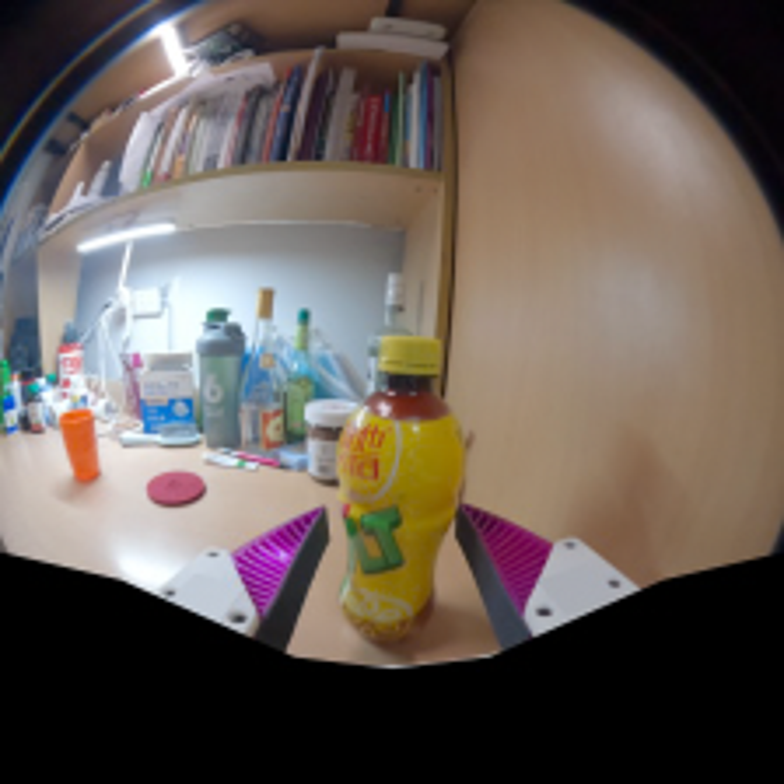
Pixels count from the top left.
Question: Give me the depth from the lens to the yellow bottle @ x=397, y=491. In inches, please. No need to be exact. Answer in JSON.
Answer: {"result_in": 5}

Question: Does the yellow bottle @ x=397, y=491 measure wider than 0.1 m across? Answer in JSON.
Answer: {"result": false}

